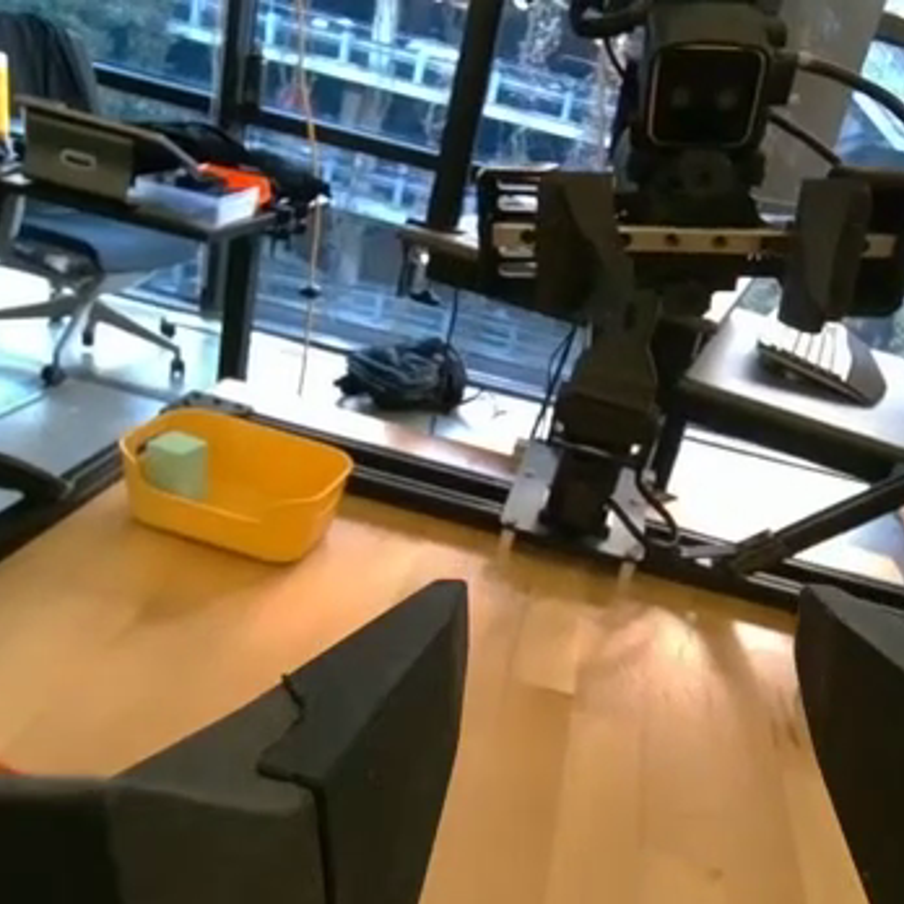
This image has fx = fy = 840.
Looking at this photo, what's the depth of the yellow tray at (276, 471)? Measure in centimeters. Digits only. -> 67.1
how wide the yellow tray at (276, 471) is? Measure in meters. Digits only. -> 0.157
